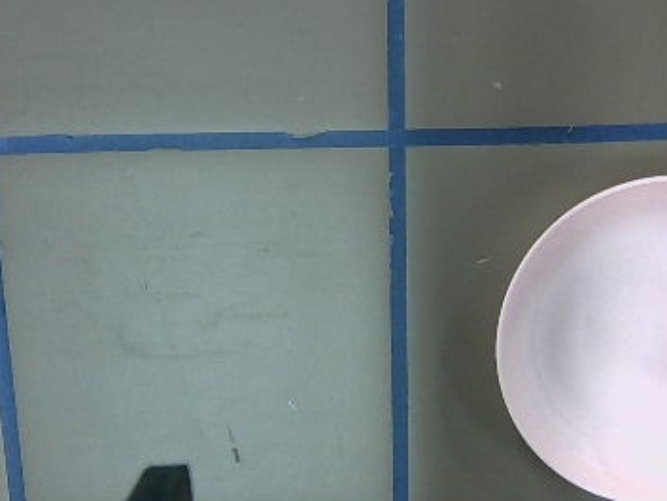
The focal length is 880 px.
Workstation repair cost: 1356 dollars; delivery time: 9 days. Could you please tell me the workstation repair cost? 1356 dollars
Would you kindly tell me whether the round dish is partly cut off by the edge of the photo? Yes, part of the round dish is out of view.
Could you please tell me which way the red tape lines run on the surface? The tape is blue; its lines run across and up-and-down.
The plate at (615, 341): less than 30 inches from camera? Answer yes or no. Yes.
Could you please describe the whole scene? A pale pink, round dish sits at the right on a greyish surface marked with crossing strips of blue tape. The surface has a few small scuffs and specks, and a dark object pokes in at the bottom edge towards the left.
